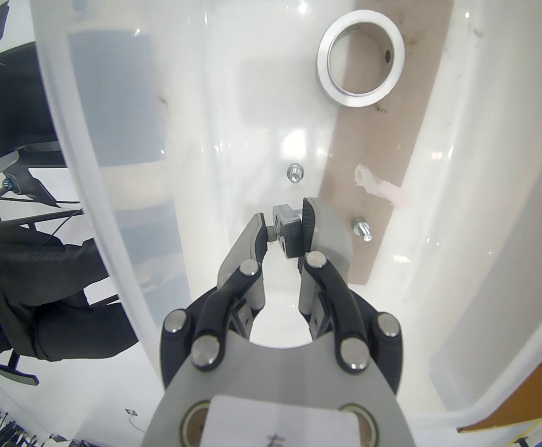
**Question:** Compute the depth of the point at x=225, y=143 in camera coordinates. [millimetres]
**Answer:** Depth: 147 millimetres.

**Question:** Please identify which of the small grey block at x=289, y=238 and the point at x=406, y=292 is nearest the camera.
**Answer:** It looks like the small grey block at x=289, y=238 is nearer.

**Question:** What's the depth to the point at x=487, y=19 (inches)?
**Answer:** 4.4 inches.

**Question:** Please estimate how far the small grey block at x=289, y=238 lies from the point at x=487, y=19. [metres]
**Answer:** About 0.182 metres, straight-line.

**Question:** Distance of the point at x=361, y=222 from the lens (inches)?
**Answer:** The point at x=361, y=222 sits about 6.4 inches away.

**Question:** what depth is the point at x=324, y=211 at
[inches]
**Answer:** Depth: 4.5 inches.

